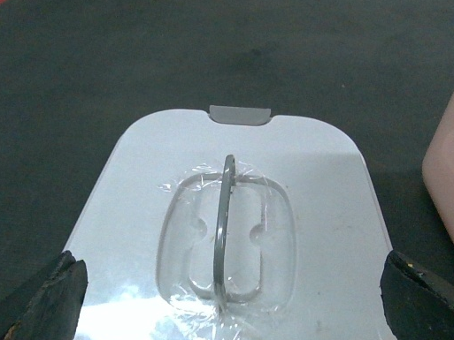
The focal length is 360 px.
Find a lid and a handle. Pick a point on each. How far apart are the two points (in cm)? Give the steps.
Lid: at (325, 232), depth: about 24.5 cm
Handle: at (221, 226), depth: about 22.1 cm
Offset across the image: about 7.3 cm
Depth offset = 24.5 - 22.1 = 2.4 cm
Straight-line distance = sqrt(offset across the image^2 + depth offset^2) = sqrt(7.3^2 + 2.4^2) = 7.7 cm
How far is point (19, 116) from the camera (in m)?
0.44
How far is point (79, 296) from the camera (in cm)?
9.9
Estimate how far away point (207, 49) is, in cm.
57.3
